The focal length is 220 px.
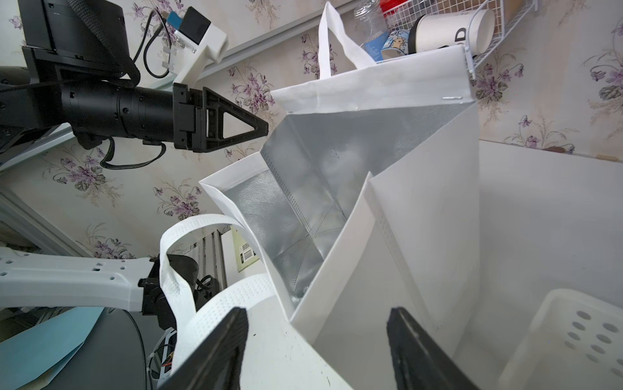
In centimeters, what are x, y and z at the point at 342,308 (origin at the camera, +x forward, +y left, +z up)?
(11.0, -1.5, -5.4)

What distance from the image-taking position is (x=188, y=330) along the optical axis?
161mm

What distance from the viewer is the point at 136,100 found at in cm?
23.5

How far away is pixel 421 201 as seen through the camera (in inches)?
5.74

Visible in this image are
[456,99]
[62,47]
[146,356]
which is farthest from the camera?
[146,356]

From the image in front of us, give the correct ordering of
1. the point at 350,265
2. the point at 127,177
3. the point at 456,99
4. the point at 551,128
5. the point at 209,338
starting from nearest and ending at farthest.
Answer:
the point at 209,338, the point at 350,265, the point at 456,99, the point at 551,128, the point at 127,177

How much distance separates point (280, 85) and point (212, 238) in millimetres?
480

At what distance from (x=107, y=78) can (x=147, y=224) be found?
49.7cm

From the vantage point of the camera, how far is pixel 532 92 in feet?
1.535

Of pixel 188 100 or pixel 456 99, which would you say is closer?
pixel 456 99

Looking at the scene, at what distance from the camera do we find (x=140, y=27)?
48.5cm

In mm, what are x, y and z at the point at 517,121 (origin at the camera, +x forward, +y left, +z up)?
(511, -477, 157)

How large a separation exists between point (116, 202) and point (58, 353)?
31.1cm

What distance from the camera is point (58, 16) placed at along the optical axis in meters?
0.197

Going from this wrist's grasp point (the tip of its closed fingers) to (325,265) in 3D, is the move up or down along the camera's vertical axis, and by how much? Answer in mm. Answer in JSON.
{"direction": "up", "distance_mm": 21}

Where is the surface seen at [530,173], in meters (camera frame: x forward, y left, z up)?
(0.426, -0.424, 0.036)

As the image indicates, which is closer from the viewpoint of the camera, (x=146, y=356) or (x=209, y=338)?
(x=209, y=338)

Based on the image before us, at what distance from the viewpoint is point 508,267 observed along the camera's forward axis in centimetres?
31.1

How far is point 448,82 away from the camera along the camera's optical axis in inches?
5.43

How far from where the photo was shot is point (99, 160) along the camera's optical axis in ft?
1.728

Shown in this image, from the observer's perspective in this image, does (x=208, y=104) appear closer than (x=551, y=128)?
Yes

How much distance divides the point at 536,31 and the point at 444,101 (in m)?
0.506

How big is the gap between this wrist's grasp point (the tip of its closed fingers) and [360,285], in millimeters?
36

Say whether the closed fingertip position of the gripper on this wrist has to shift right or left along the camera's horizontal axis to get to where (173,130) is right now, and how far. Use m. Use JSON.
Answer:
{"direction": "left", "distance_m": 0.163}

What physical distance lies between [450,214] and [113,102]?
338 millimetres

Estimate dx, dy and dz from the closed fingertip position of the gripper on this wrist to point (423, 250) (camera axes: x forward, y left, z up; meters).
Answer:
(0.068, -0.081, 0.011)

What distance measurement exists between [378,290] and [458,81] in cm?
12.9
